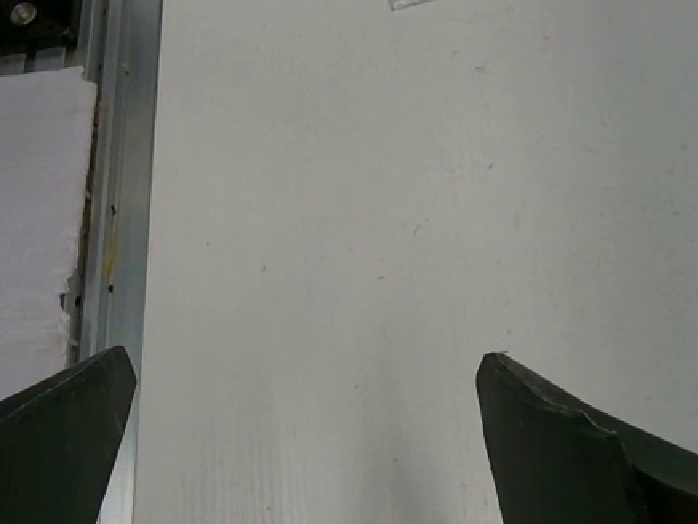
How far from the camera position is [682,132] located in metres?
0.354

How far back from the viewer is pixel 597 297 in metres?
0.323

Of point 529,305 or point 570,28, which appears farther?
point 570,28

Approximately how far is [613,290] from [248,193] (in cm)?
20.7

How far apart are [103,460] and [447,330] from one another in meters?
0.222

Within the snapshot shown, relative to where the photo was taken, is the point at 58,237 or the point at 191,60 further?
the point at 191,60

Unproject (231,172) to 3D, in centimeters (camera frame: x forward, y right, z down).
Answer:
(37.6, -7.0, -5.3)

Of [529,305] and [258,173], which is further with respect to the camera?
[258,173]

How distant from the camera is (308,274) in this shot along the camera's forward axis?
34.5 centimetres

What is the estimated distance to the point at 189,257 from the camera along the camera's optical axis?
1.173 ft

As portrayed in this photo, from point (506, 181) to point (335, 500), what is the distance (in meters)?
0.194

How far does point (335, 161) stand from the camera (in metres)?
0.371

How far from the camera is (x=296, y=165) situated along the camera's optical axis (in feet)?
1.223

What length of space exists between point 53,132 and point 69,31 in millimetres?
78

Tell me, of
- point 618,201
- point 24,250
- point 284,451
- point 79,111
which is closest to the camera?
point 284,451

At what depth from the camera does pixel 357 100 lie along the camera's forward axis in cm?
38.6

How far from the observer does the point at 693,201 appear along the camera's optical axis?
0.337 m

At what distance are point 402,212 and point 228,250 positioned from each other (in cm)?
10.1

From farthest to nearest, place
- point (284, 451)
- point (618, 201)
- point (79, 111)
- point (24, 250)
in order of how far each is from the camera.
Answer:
point (79, 111), point (24, 250), point (618, 201), point (284, 451)

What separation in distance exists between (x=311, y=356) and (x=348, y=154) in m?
0.122

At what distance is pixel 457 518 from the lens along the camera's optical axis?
29.0 centimetres

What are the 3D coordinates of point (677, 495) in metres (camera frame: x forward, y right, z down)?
(0.068, 0.036, 0.026)

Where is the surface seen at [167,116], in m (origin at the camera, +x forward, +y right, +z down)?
(0.398, -0.115, -0.092)
